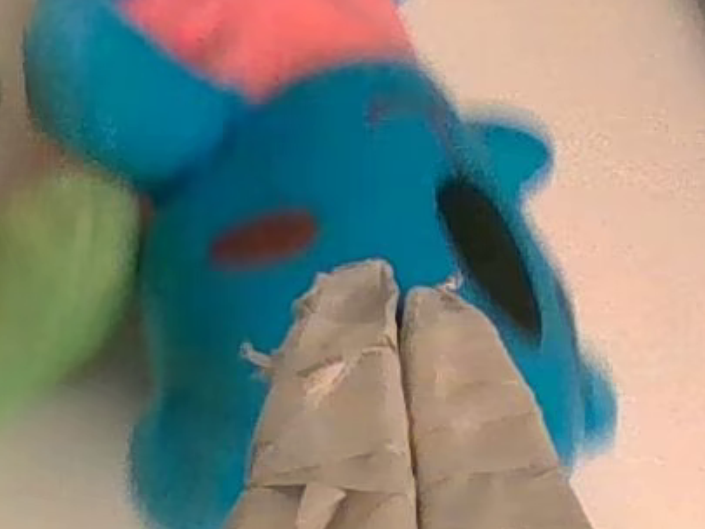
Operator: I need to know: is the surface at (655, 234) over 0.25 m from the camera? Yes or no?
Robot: yes
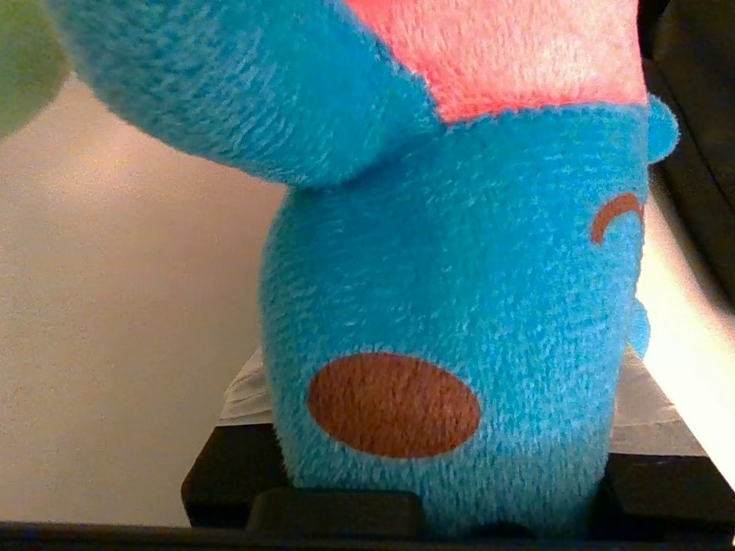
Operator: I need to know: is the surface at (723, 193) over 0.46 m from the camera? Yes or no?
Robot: no
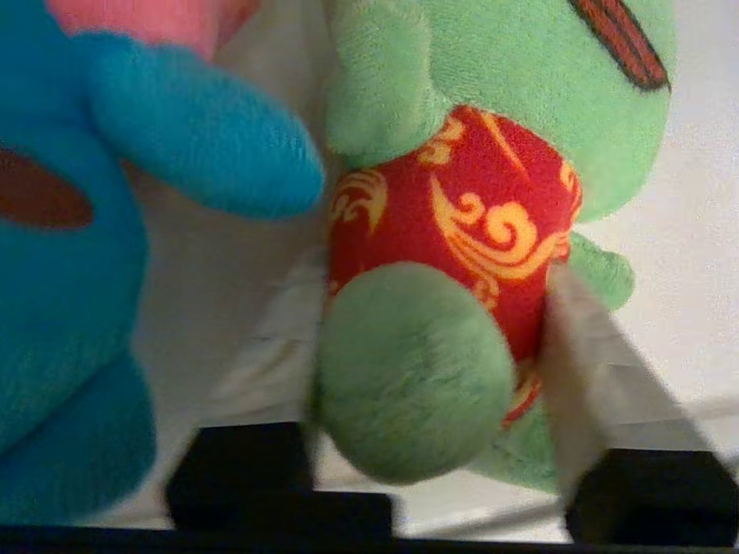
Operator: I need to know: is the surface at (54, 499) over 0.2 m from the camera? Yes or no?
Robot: no
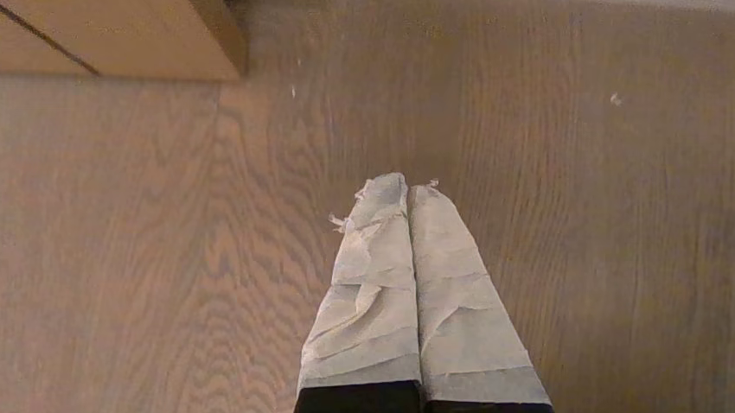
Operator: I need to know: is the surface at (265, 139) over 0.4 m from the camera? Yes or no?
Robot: yes
